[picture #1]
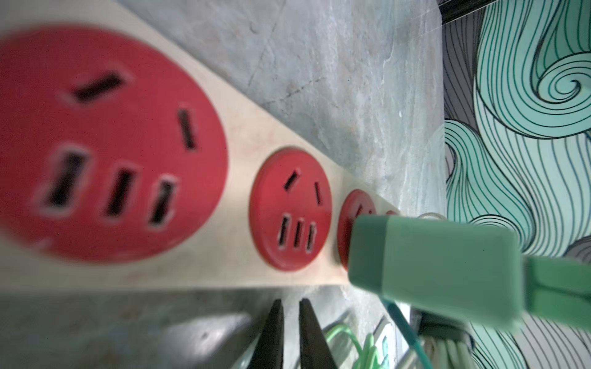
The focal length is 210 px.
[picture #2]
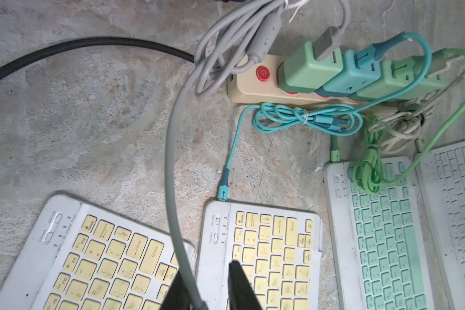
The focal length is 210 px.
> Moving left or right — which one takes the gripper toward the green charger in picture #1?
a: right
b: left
a: right
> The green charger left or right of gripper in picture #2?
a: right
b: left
a: right
